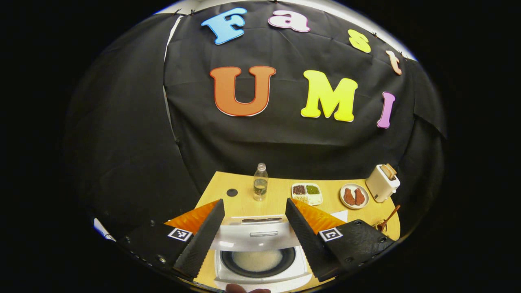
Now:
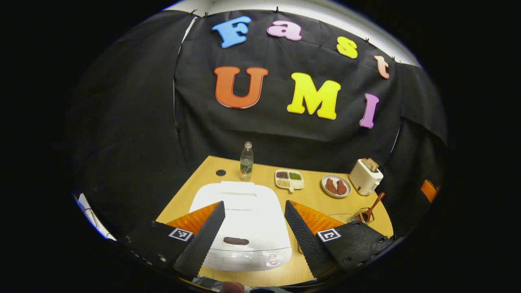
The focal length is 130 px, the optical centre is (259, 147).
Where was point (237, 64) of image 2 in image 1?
[237, 63]
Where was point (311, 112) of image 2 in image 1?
[327, 115]
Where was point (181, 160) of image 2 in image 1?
[187, 175]
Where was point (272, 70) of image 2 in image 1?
[281, 68]
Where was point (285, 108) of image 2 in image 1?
[299, 112]
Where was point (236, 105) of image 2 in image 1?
[241, 112]
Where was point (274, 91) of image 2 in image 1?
[284, 93]
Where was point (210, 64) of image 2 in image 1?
[204, 65]
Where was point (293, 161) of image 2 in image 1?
[309, 171]
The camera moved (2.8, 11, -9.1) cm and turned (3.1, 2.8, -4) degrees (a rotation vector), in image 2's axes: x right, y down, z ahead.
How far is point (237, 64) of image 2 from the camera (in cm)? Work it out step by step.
Match in image 1: (237, 63)
Lens distortion: too large to triangulate
Estimated depth ≈ 59.8 cm
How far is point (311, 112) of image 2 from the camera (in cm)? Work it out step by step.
Match in image 1: (327, 115)
Lens distortion: too large to triangulate
Estimated depth ≈ 72.3 cm
